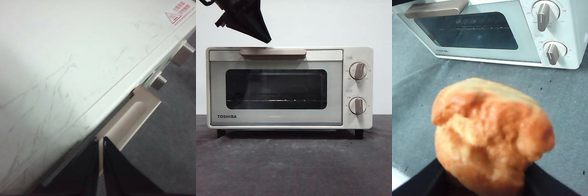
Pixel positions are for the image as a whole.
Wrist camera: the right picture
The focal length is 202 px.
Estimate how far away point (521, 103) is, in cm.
8.4
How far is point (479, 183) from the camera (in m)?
0.075
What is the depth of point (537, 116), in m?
0.080
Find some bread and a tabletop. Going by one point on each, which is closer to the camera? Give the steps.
Bread: at (490, 136), depth ~ 7.6 cm
Tabletop: at (400, 89), depth ~ 59.9 cm
Comparison: 7.6 < 59.9
Answer: bread
